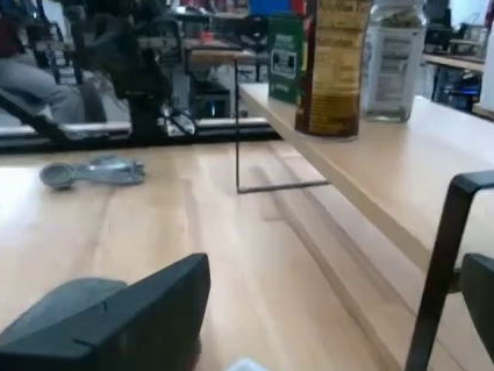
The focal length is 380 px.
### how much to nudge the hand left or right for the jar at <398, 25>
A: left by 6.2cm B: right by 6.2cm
B

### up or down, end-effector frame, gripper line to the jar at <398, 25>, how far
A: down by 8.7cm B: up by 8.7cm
B

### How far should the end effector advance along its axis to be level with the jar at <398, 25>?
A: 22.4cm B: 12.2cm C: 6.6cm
A

